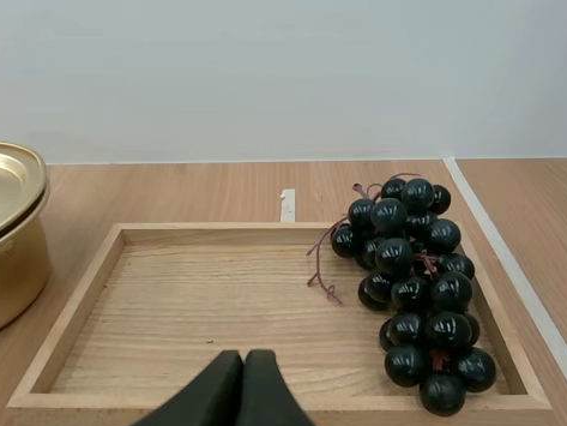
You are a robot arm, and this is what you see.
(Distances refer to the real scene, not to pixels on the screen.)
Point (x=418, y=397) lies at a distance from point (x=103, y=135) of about 396 mm.
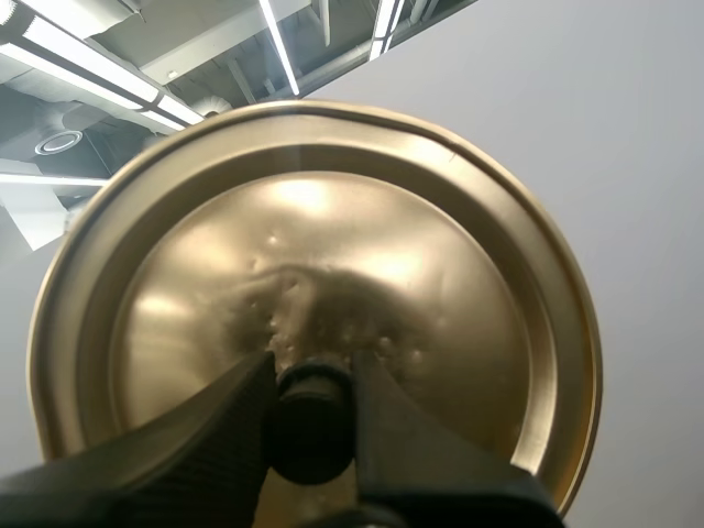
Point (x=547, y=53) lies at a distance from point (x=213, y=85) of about 3191 mm.
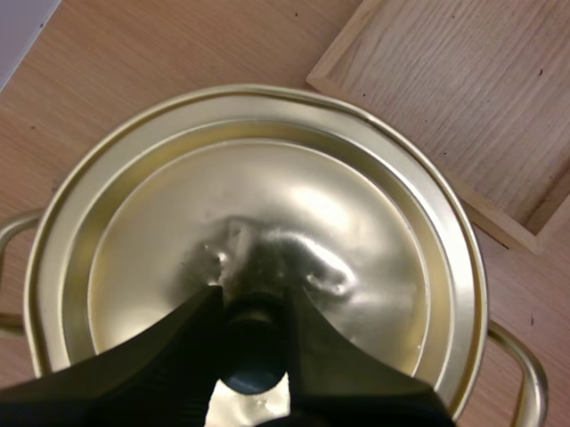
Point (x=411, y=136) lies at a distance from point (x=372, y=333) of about 119 mm.
